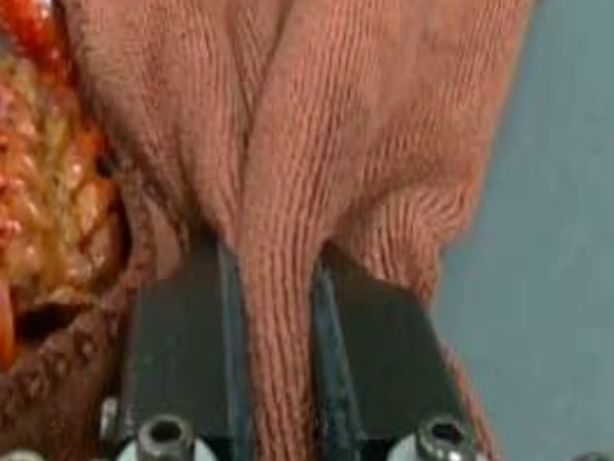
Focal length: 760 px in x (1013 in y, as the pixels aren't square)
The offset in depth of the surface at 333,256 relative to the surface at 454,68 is -3.9 cm.
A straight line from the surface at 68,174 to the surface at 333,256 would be 5.4 cm long.
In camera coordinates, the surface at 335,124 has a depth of 13.0 cm.
